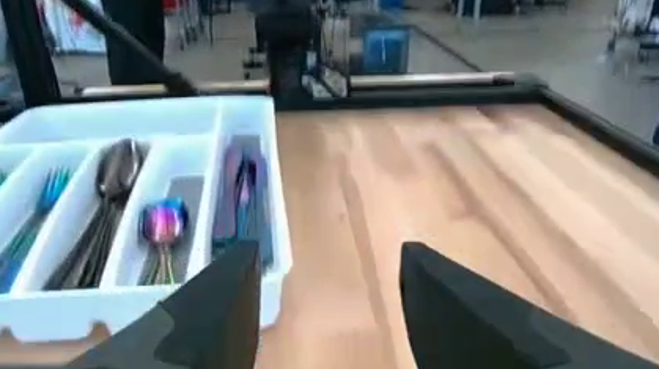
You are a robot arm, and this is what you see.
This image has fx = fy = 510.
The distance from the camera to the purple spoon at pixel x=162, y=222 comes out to 397 mm.
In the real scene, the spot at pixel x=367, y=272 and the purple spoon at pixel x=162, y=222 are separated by 164 mm, point to point.
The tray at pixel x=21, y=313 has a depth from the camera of 289 mm.
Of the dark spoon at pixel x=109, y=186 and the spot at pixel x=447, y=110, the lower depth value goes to the dark spoon at pixel x=109, y=186.
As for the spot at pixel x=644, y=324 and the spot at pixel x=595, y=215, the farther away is the spot at pixel x=595, y=215.
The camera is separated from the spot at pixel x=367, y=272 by 377 mm.
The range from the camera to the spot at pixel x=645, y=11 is 3474 mm.
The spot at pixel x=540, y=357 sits 63 mm from the camera.
